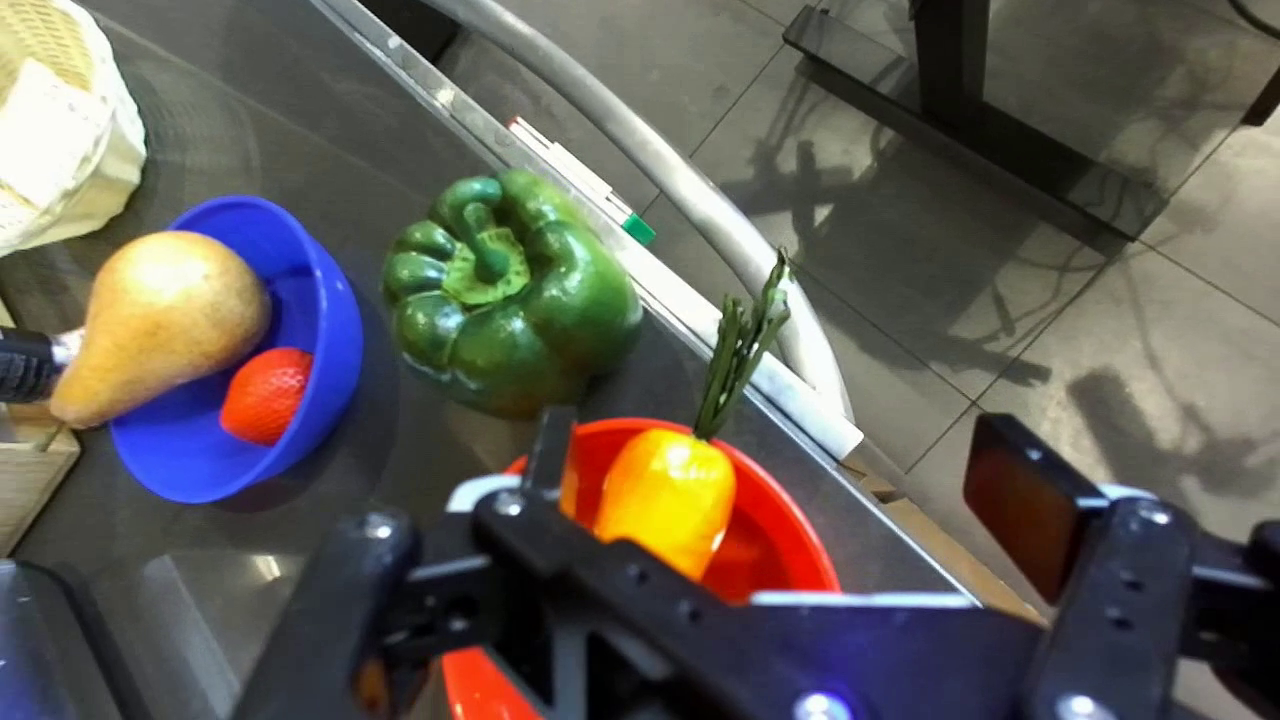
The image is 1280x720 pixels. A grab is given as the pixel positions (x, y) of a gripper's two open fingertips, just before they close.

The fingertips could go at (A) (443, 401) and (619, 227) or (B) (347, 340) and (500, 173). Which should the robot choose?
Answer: A

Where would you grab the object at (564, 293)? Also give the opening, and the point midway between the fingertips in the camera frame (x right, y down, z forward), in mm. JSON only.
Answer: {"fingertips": [[467, 416], [564, 177]], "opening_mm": 90, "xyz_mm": [-44, -22, 255]}

